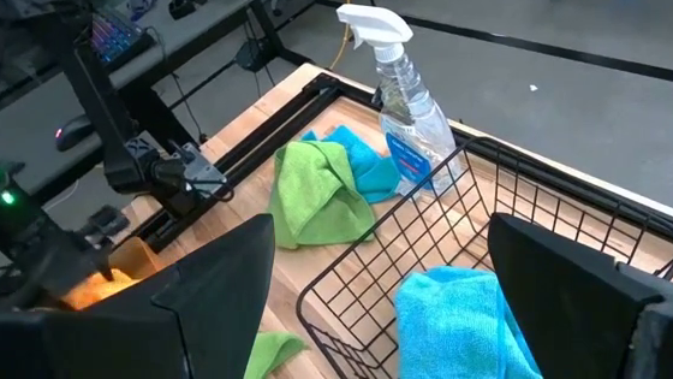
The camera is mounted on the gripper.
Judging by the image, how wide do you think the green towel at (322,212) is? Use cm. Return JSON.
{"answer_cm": 13.3}
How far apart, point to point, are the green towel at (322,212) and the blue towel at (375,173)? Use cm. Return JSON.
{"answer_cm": 10.3}
